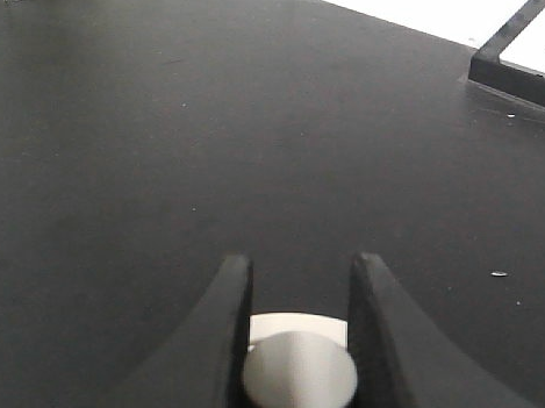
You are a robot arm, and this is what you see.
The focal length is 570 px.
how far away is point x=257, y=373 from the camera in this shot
Close to 9.7 cm.

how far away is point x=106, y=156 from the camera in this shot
Close to 41.5 cm.

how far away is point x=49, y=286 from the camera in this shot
Close to 29.7 cm.

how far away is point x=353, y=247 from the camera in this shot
Close to 31.8 cm.

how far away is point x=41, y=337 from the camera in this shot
Close to 26.8 cm.

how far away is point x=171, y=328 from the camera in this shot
Close to 26.9 cm.

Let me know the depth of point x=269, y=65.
About 58.4 cm.

